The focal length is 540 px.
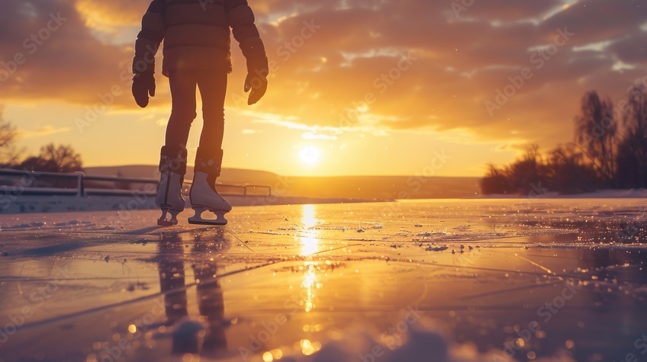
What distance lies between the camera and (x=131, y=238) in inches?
151

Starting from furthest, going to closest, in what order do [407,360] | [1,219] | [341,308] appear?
1. [1,219]
2. [341,308]
3. [407,360]

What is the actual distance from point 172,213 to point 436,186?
6446 cm

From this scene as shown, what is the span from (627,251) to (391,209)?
26.9 ft

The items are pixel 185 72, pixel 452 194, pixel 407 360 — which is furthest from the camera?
pixel 452 194

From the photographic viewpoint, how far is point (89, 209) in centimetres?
1202

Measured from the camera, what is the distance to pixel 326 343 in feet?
3.79

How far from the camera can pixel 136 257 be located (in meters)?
2.72

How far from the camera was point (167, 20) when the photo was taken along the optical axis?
180 inches

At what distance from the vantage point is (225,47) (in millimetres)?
4617

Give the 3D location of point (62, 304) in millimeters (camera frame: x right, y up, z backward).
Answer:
(-779, -368, -1619)

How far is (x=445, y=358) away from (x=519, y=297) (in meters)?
0.73

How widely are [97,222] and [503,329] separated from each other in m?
5.80

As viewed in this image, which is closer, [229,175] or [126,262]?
[126,262]

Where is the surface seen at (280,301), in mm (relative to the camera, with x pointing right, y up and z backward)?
(-129, -361, -1633)

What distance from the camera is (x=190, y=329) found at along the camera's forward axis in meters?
1.30

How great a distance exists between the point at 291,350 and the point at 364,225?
4.45 meters

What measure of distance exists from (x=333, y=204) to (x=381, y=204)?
1527 mm

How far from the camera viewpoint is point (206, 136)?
180 inches

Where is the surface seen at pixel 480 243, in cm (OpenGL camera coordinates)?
(99, -39, -344)

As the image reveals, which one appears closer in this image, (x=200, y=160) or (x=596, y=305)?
(x=596, y=305)

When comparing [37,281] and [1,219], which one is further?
[1,219]

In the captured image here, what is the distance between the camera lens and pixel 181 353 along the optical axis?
3.68 feet
